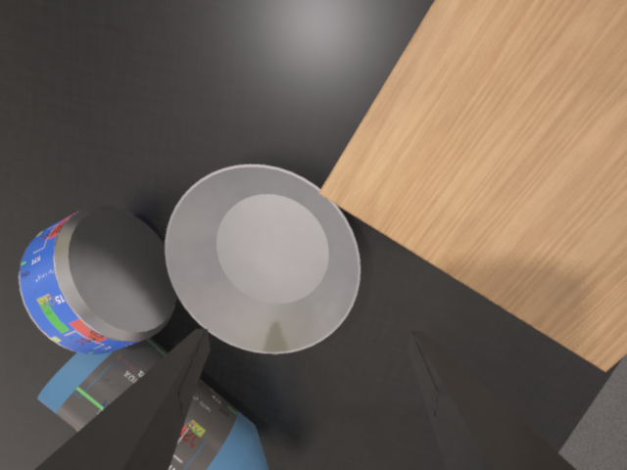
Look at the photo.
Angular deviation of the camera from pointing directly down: 20 degrees
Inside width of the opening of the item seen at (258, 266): 116 millimeters
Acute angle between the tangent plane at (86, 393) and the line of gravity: 63 degrees
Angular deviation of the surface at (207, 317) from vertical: 35 degrees
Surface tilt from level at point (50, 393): 2 degrees
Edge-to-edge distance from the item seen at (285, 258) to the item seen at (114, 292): 11 millimeters
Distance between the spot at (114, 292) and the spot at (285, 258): 101 millimeters
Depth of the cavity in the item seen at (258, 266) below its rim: 26 millimeters
